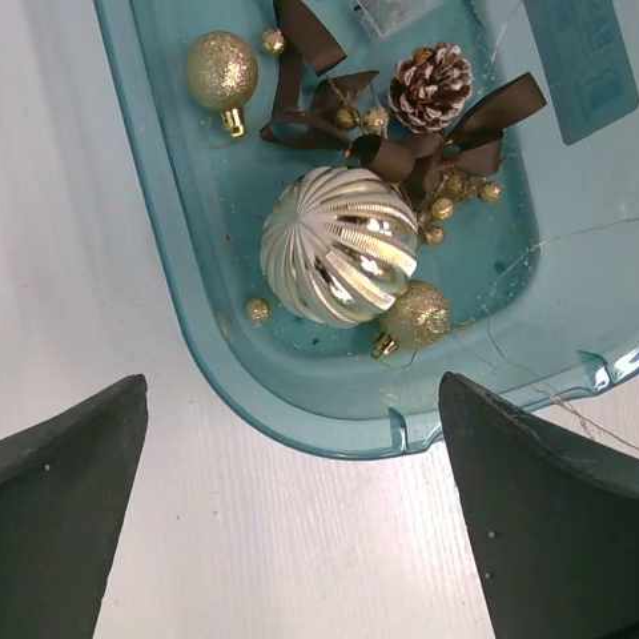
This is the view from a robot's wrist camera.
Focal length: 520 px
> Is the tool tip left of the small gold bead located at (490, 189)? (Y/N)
Y
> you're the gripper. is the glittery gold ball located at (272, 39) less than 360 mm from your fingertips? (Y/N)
Y
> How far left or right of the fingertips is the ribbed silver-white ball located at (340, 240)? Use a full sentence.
The horizontal offset in the image from the tool tip to the ribbed silver-white ball located at (340, 240) is 20 mm to the right.
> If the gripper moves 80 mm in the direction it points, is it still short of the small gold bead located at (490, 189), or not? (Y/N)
Y
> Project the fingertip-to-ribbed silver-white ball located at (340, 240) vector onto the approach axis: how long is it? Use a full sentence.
The forward distance from the fingertips along the gripper's pointing direction to the ribbed silver-white ball located at (340, 240) is 91 mm.
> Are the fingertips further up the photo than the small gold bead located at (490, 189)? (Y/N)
N.
